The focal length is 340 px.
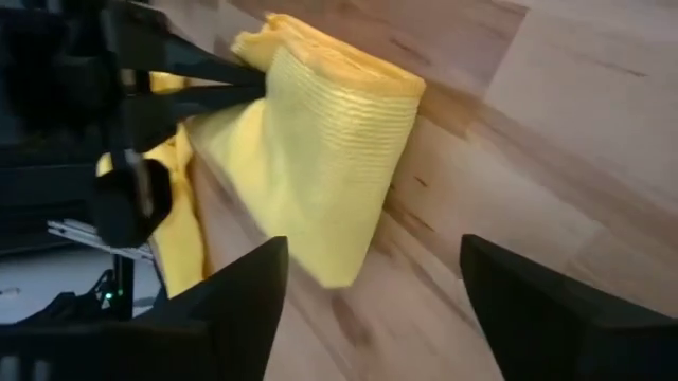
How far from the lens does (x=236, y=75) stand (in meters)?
0.191

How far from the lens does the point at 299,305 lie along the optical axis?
20.9 centimetres

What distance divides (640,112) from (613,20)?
0.025 m

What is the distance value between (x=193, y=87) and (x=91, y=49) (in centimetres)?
4.8

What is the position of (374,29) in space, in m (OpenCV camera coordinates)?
(0.013, -0.070, 0.147)

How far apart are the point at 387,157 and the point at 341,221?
0.033 meters

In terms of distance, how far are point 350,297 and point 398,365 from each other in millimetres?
38

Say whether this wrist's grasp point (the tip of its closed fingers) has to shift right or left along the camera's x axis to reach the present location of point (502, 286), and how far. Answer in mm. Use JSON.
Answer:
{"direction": "right", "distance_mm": 28}

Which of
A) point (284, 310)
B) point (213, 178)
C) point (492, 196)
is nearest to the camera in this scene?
point (492, 196)

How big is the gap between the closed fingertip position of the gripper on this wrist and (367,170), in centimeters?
3.6

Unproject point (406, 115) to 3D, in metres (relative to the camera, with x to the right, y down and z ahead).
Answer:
(0.024, -0.028, 0.128)

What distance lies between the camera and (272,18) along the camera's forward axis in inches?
7.09

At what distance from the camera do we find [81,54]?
16.1 cm

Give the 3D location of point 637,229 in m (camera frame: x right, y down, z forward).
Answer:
(0.075, 0.010, 0.087)

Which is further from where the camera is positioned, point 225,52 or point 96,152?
point 225,52

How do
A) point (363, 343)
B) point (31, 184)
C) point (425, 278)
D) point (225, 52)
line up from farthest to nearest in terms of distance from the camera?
point (31, 184), point (225, 52), point (363, 343), point (425, 278)

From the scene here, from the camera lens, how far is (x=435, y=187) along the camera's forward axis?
131mm

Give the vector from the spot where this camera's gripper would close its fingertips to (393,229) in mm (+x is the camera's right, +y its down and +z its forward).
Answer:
(11, -2, 39)

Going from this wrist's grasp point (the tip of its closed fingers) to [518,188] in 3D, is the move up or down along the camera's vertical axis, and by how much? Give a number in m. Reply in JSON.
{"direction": "up", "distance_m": 0.019}

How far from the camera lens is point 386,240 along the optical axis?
0.499ft

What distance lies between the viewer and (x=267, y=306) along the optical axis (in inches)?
3.33

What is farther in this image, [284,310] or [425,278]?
[284,310]

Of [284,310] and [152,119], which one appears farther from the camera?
[284,310]

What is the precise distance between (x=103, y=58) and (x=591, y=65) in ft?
0.656

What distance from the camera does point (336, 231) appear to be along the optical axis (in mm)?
145

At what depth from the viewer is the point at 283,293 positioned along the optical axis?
0.322 feet

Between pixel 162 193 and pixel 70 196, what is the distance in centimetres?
40.3
